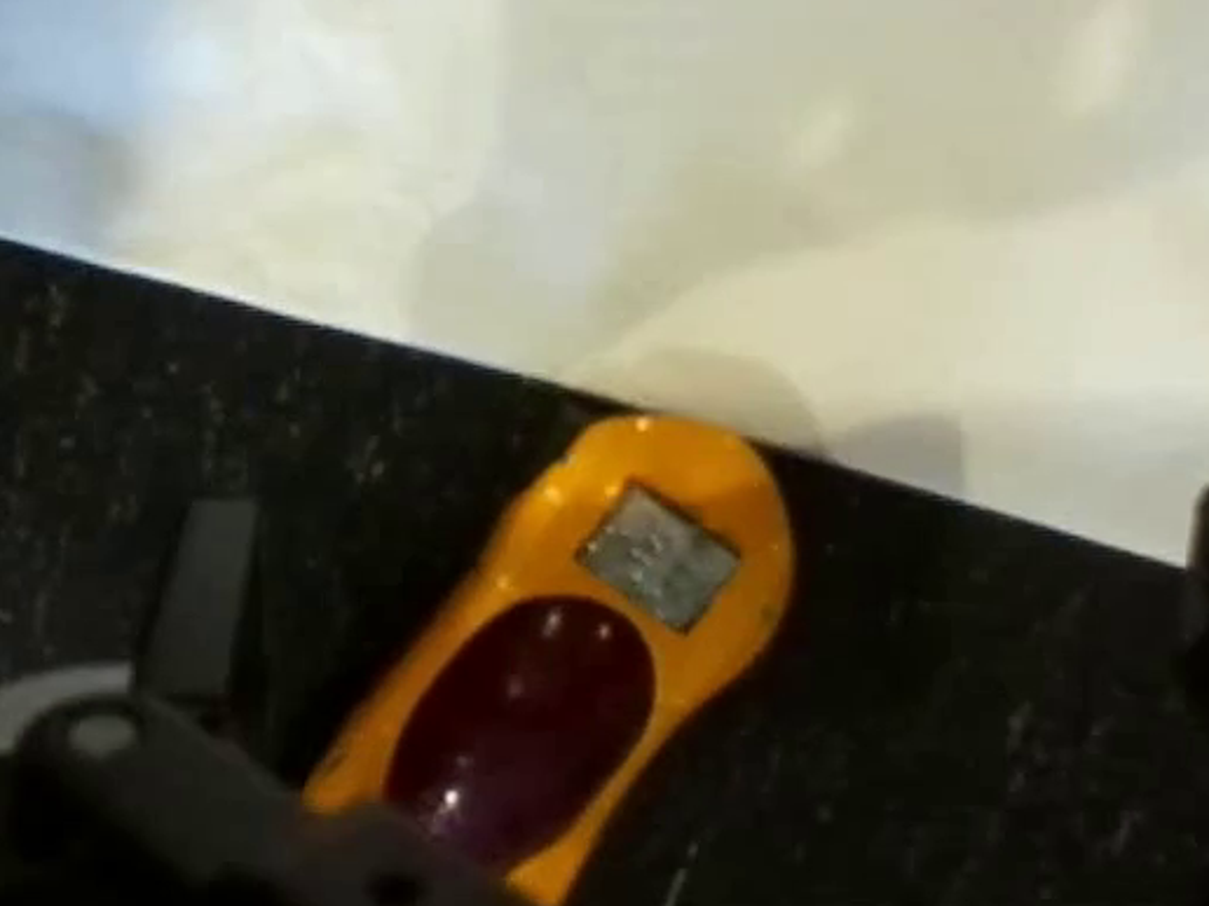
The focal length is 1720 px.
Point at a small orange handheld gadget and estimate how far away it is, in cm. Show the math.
Position in the image: (612, 614)
Edge pixels: (467, 578), (673, 732)
Size in the image = √((673 − 467)² + (732 − 578)²) = 257 px
Physical size ≈ 2.7 cm
Depth = focal length × physical size ÷ size in the image = 1720 × 2.7 ÷ 257 = 18.1 cm
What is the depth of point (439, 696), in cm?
17.7
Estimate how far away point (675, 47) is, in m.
0.18
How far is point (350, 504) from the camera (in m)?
0.19
